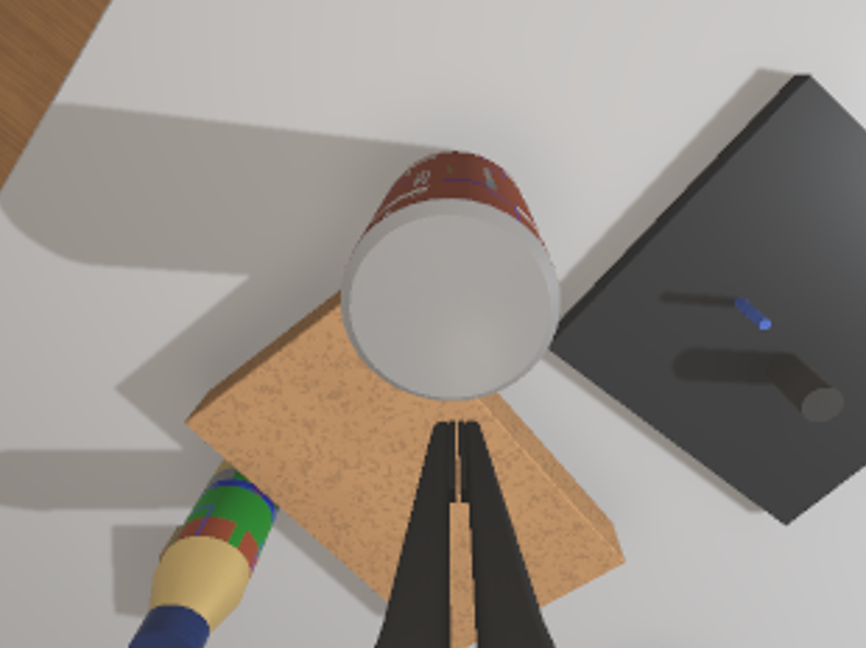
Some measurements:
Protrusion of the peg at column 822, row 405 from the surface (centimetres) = 3.4
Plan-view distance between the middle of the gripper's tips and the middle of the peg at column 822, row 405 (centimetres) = 19.0
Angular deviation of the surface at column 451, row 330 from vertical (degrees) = 90
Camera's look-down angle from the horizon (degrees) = 64
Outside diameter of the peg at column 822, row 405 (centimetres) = 2.0
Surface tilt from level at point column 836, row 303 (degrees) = 0
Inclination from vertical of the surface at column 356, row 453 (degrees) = 90
